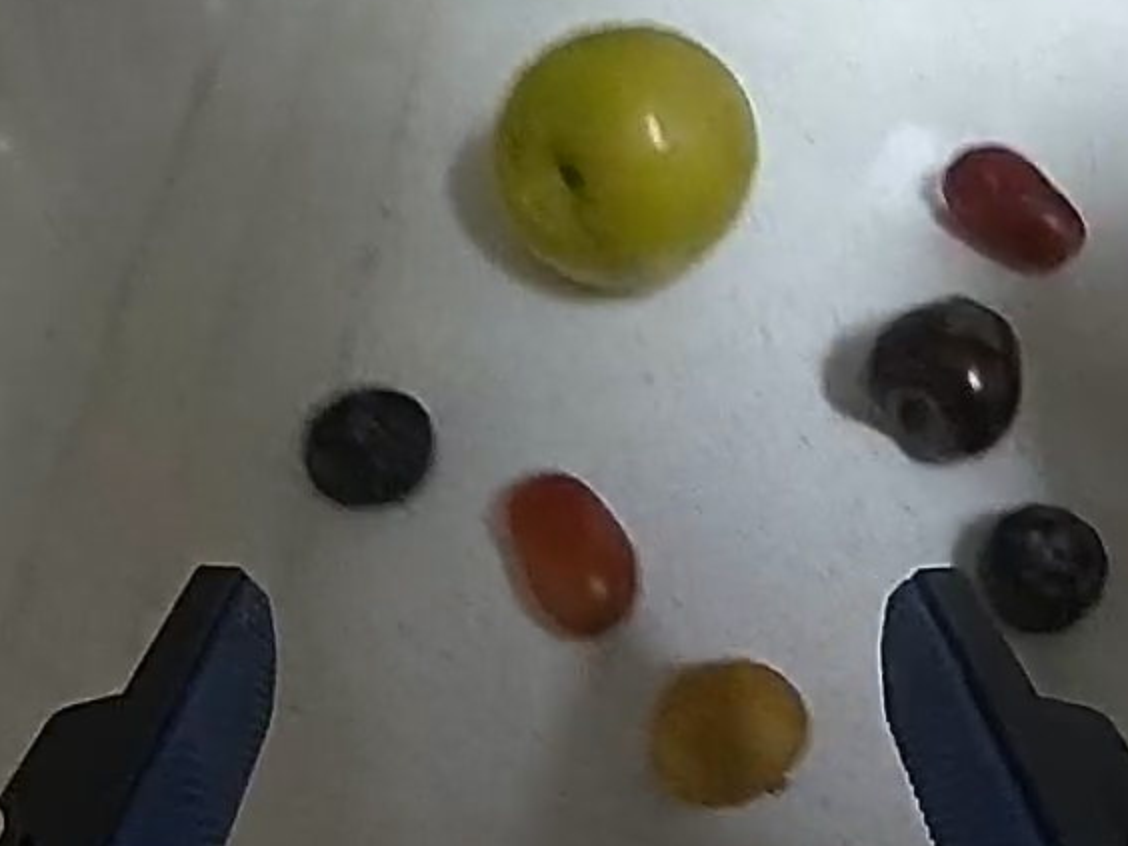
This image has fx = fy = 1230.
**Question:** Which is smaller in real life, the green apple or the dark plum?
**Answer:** the dark plum

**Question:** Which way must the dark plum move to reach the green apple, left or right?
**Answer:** left

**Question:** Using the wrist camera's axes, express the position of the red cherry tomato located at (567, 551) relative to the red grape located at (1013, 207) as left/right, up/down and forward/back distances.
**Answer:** 0.088 meters left; 0.056 meters down; 0.046 meters back

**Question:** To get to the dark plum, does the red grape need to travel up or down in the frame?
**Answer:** down

